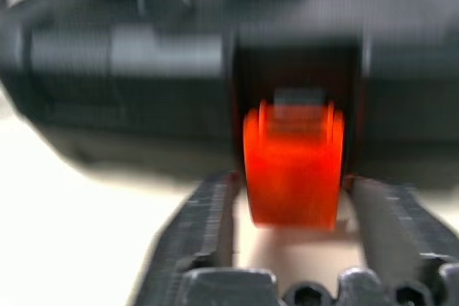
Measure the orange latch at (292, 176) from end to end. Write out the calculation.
True size ≈ 3.9 cm
Edges: (291, 226), (294, 105)
Apparent size = √((294 − 291)² + (226 − 105)²) = 121 px
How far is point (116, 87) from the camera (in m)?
0.103
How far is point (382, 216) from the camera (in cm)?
7.9
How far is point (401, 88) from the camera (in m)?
0.087
